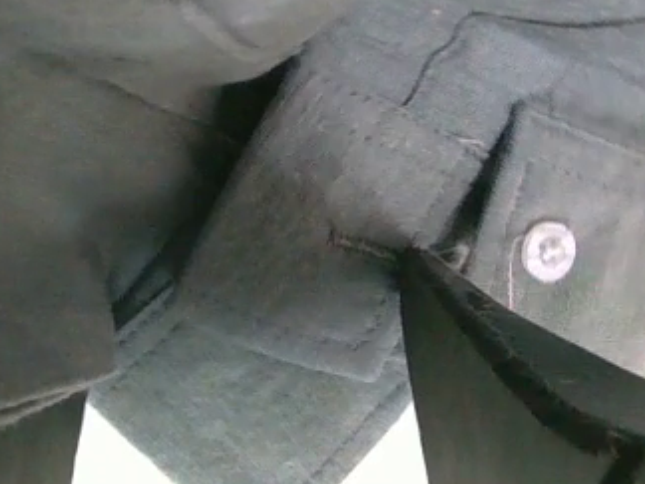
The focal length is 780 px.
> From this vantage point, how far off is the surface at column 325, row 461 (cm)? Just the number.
15.5
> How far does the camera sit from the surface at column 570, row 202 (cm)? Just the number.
16.1
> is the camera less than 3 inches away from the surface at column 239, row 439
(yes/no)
No.
